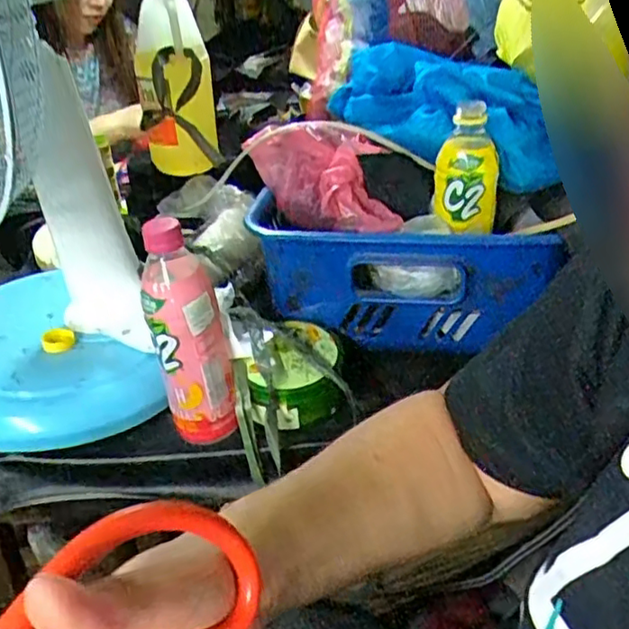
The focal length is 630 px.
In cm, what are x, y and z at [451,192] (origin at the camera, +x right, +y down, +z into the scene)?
(12.9, -11.5, 59.7)

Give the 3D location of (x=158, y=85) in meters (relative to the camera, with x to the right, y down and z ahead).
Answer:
(-0.181, -0.265, 0.734)

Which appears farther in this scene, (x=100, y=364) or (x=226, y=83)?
(x=226, y=83)

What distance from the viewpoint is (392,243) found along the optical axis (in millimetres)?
580

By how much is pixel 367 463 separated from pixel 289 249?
0.974 ft

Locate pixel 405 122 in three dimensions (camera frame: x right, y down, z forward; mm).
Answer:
(97, -206, 679)

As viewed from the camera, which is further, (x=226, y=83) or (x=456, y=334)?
(x=226, y=83)

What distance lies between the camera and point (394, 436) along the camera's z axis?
36.0 cm

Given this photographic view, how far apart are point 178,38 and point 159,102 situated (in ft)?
0.260

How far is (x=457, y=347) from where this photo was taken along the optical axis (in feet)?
2.038

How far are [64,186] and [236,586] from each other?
0.434 meters

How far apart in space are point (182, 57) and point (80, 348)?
0.372 metres

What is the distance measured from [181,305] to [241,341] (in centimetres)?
10.9

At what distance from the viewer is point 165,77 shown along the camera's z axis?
0.739 meters

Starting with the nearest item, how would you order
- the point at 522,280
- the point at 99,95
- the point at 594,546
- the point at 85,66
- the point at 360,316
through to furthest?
the point at 594,546, the point at 522,280, the point at 360,316, the point at 85,66, the point at 99,95

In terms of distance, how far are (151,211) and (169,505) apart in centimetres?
66.1

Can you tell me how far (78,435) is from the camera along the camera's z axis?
0.567 m

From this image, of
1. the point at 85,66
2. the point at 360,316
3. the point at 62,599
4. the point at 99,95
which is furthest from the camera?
the point at 99,95

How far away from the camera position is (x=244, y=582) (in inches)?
9.01

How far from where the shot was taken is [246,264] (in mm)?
736

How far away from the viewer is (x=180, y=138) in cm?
82.5

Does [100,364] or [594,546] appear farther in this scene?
[100,364]

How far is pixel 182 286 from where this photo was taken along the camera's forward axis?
0.503m
